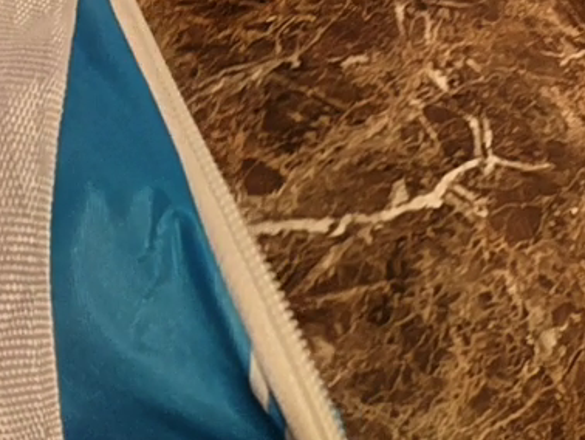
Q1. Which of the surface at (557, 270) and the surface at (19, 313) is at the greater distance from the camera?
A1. The surface at (557, 270), by depth.

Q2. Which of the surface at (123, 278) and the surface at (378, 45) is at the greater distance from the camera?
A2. The surface at (378, 45), by depth.

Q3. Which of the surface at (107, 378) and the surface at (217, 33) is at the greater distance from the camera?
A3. The surface at (217, 33), by depth.

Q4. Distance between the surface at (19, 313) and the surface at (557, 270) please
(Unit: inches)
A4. Estimated: 8.9 inches.

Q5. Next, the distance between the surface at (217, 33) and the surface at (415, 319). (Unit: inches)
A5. Roughly 5.7 inches in a straight line.

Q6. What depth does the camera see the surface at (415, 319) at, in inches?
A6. It's roughly 7.8 inches from the lens.

